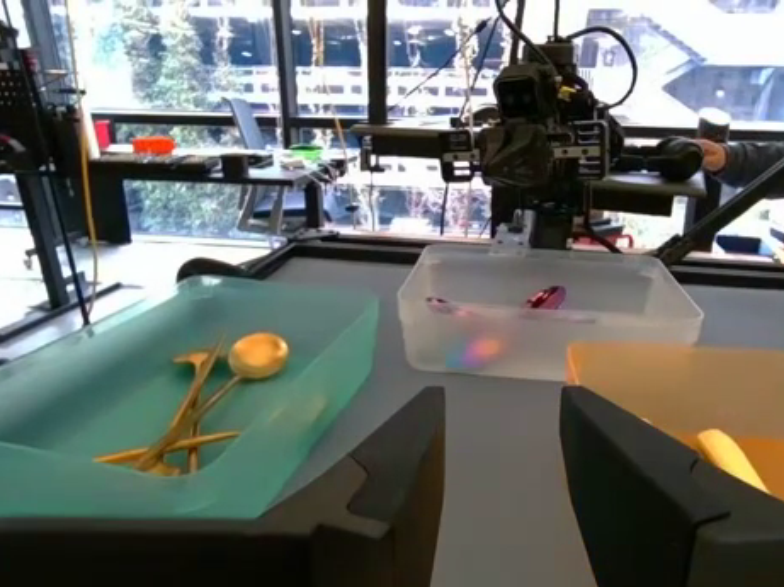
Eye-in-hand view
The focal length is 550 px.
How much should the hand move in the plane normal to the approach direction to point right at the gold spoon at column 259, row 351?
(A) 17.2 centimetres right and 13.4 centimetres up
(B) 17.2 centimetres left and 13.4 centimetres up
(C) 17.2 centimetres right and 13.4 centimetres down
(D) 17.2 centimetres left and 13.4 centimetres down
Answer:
(D) 17.2 centimetres left and 13.4 centimetres down
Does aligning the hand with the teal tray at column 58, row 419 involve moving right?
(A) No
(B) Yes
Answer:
(A) No
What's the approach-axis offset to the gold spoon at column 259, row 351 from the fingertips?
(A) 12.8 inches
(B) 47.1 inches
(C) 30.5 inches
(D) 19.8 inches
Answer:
(A) 12.8 inches
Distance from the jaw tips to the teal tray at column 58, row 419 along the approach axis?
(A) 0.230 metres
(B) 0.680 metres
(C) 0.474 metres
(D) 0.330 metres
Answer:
(A) 0.230 metres
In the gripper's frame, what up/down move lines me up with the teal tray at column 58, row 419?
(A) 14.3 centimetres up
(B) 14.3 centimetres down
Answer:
(B) 14.3 centimetres down
